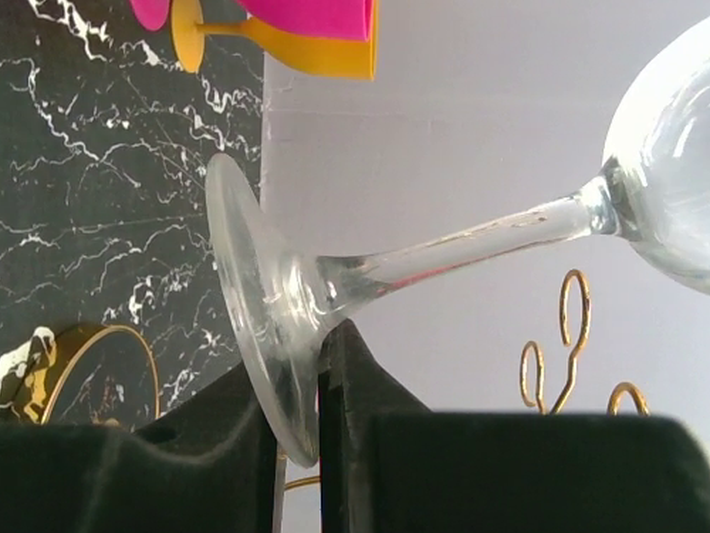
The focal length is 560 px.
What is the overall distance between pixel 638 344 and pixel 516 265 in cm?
20.9

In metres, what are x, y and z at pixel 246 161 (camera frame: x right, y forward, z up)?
(-0.137, 0.700, 0.132)

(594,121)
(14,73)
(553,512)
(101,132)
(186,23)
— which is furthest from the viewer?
(594,121)

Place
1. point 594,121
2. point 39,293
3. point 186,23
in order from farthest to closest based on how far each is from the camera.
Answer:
1. point 594,121
2. point 186,23
3. point 39,293

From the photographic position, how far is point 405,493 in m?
0.035

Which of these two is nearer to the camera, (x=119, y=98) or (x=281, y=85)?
(x=119, y=98)

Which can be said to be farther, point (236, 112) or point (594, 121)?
point (594, 121)

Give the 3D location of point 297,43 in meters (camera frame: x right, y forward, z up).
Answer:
(-0.047, 0.455, 0.183)

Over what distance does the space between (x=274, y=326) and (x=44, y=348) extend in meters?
0.256

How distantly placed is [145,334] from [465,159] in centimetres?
51.7

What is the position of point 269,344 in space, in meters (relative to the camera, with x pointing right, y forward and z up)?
(-0.017, 0.109, -0.015)

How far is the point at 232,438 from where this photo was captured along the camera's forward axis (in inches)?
2.63

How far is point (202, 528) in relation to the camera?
55 mm

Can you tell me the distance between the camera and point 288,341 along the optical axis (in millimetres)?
115

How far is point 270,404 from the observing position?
9.1 cm

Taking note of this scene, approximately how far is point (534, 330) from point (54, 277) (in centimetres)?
66.9

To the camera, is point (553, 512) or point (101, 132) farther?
point (101, 132)

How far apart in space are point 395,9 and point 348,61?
364mm

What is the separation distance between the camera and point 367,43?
0.439m

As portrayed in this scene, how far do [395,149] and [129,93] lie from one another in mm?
459

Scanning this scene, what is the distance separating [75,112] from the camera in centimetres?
32.8

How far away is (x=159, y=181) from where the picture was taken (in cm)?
44.9

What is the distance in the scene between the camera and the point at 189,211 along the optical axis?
1.711 ft
